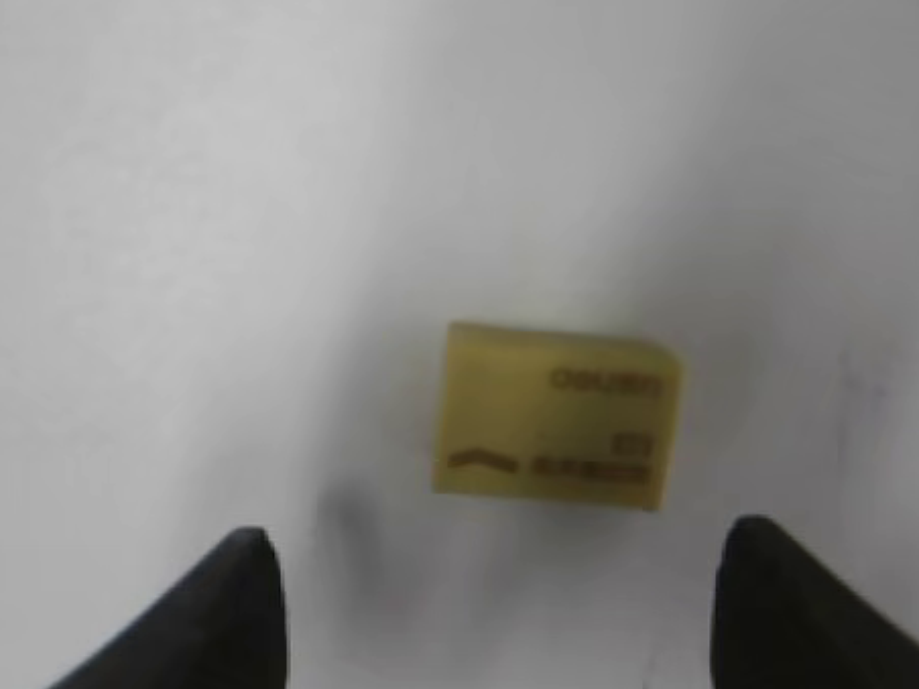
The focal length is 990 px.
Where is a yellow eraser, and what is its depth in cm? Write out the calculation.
Pixel: (549, 417)
Edges: (442, 406), (673, 429)
Size in pixels = sqrt((673 - 442)**2 + (429 - 406)**2) = 232 px
Actual size ~ 3.0 cm
Depth = focal length * actual size / size in pixels = 990 * 3.0 / 232 = 12.8 cm
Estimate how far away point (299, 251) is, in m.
0.132
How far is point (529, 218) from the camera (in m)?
0.132
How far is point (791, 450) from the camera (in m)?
0.143
